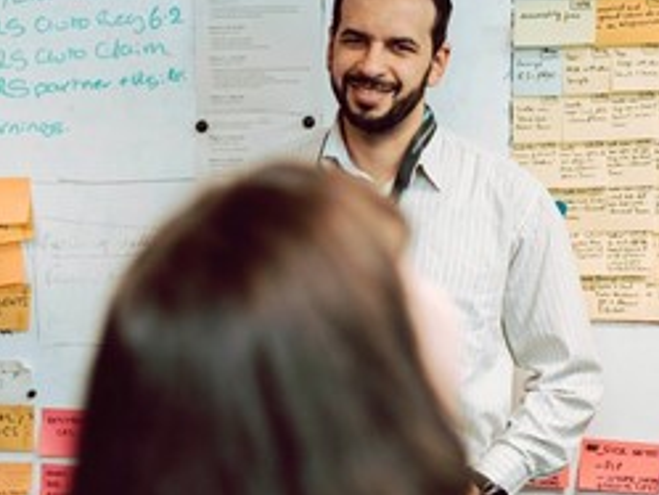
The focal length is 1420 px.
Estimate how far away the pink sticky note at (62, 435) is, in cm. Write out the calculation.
Endpoints: (60, 407), (60, 458)
Actual size ≈ 10.2 cm
Size in the image = 458 − 407 = 51 px
Distance from the camera = focal length × actual size ÷ size in the image = 1420 × 10.2 ÷ 51 = 284.0 cm
